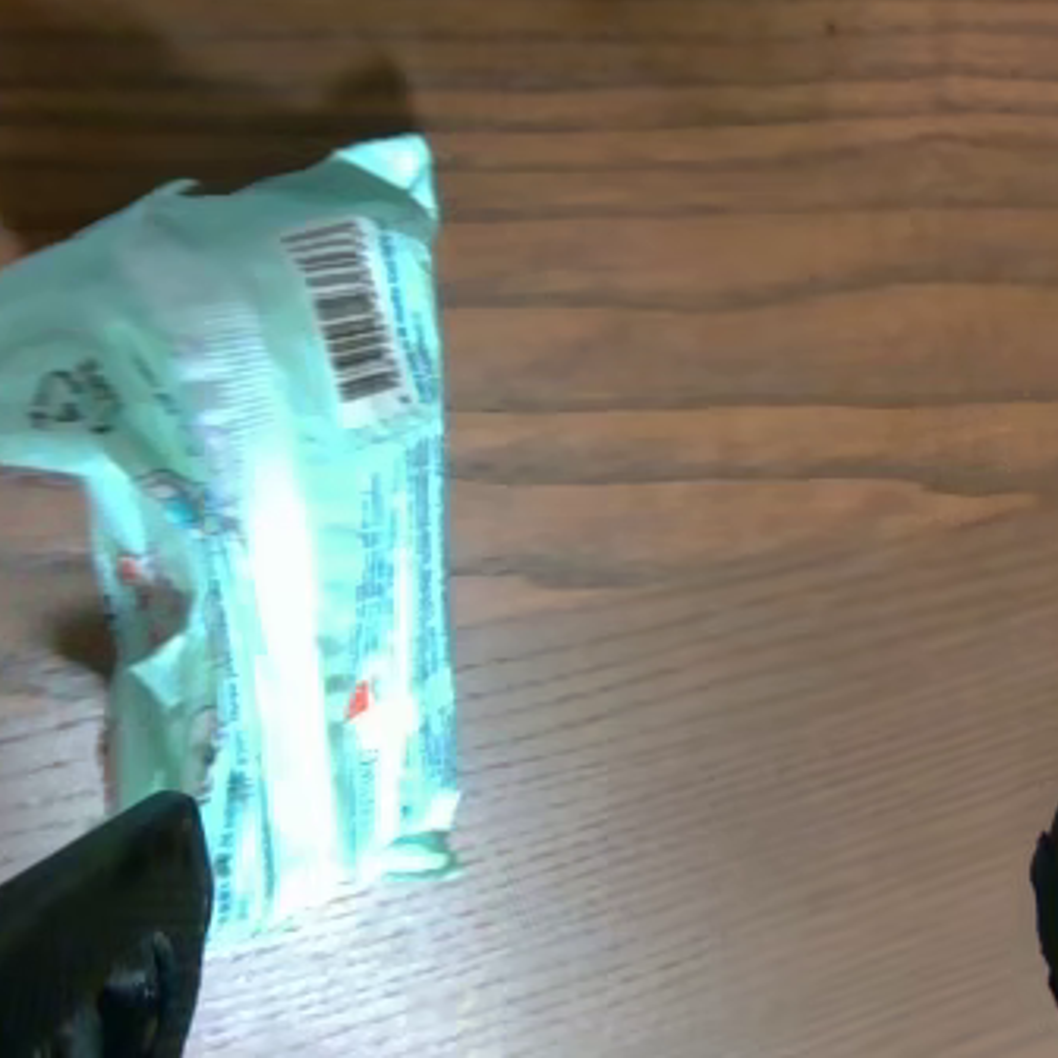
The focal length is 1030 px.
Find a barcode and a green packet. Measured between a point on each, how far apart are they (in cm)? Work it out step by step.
Barcode: at (332, 250), depth ≈ 13.1 cm
Green packet: at (190, 363), depth ≈ 11.7 cm
Offset in the image plane ≈ 2.0 cm
Depth offset = 13.1 - 11.7 = 1.4 cm
Total distance = √(offset in the image plane² + depth offset²) = √(2.0² + 1.4²) = 2.4 cm
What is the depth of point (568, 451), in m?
0.183
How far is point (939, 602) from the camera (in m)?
0.226
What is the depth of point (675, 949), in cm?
22.7
